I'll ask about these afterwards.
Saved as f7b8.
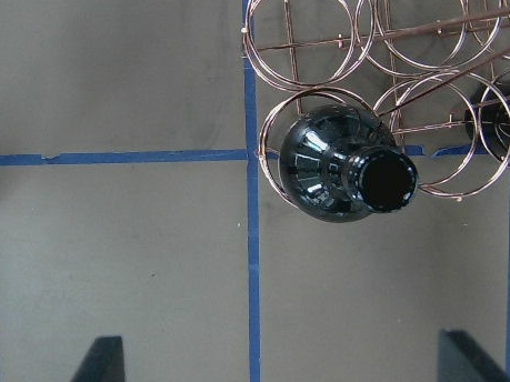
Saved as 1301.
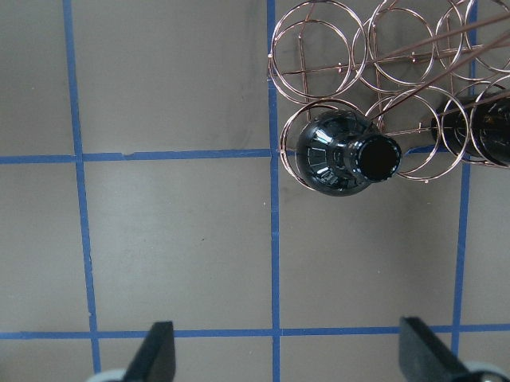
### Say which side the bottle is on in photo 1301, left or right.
Right.

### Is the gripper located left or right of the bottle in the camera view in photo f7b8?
Left.

